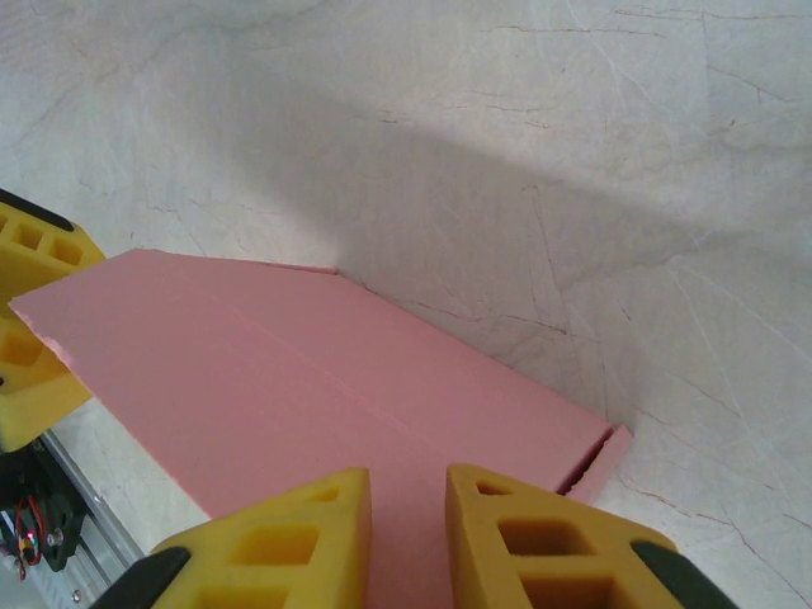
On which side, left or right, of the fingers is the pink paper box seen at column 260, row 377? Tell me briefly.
Should be left.
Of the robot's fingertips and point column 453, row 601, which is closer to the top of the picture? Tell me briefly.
The robot's fingertips are nearer the top of the picture than point column 453, row 601.
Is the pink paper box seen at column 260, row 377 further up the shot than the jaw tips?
Yes.
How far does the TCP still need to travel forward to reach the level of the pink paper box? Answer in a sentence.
That'd be 3.8 cm.
